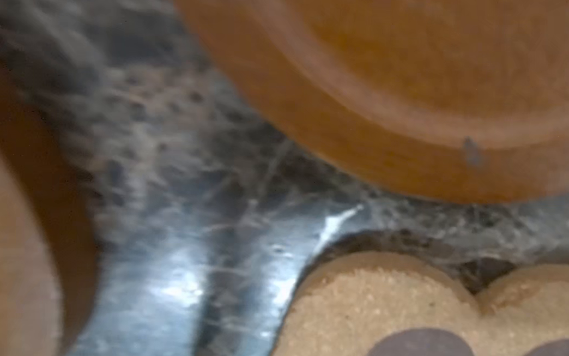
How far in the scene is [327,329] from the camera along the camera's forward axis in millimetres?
82

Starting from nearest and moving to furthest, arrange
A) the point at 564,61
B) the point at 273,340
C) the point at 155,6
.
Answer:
1. the point at 564,61
2. the point at 155,6
3. the point at 273,340

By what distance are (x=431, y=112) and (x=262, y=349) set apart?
0.231ft

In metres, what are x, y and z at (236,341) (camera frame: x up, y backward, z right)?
(-0.039, -0.096, -0.011)

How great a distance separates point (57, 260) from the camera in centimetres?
8.2

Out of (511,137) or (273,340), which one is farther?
(273,340)

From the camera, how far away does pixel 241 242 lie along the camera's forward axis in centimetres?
8.5

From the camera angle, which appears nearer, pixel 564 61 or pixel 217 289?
pixel 564 61

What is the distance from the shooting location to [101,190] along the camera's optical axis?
87 millimetres

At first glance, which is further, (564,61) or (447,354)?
(447,354)

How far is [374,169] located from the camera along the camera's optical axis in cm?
6.3

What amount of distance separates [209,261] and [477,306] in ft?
0.205

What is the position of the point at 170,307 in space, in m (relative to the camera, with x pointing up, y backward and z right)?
(-0.029, -0.095, -0.026)

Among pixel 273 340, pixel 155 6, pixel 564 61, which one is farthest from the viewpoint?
pixel 273 340

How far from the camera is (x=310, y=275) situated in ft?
0.271

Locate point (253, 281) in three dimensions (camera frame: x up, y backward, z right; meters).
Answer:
(-0.023, -0.088, -0.006)

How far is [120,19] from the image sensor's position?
7.4 cm

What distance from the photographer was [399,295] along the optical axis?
0.077m

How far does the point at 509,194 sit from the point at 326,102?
3.6 cm

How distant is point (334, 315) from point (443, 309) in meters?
0.025

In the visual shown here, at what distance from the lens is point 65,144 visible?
8.5cm
